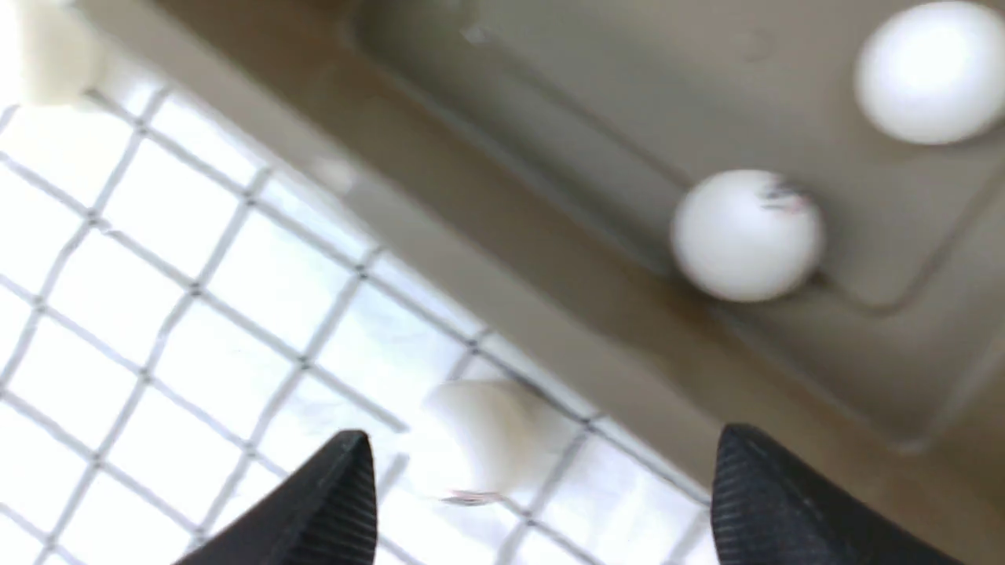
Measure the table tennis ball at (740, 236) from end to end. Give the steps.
Real size ≈ 4.5 cm
Endpoints: (671, 236), (824, 236)
Size in the image = 824 - 671 = 153 px
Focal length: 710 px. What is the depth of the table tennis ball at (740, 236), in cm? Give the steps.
Depth = focal length × real size / size in the image = 710 × 4.5 / 153 = 20.9 cm
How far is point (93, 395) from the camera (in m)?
0.274
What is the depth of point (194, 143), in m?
0.267
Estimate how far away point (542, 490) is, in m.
0.252
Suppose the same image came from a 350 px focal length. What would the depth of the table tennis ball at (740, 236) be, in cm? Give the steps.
Depth = focal length × real size / size in the image = 350 × 4.5 / 153 = 10.3 cm
